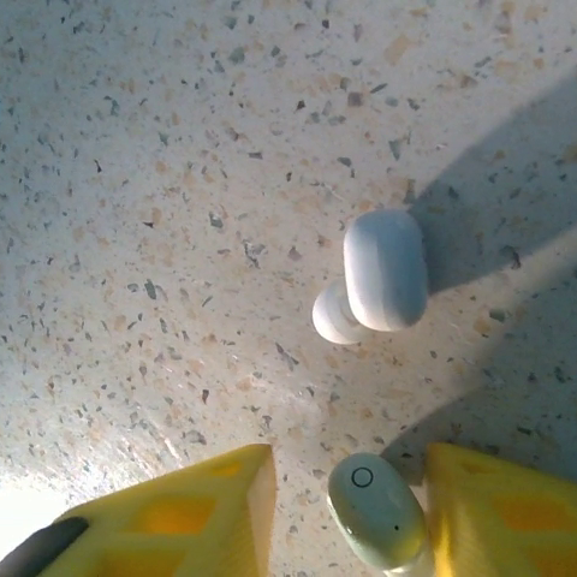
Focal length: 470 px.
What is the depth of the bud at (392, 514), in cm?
8.6
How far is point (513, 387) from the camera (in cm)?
8.5
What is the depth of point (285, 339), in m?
0.103
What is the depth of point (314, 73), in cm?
9.2
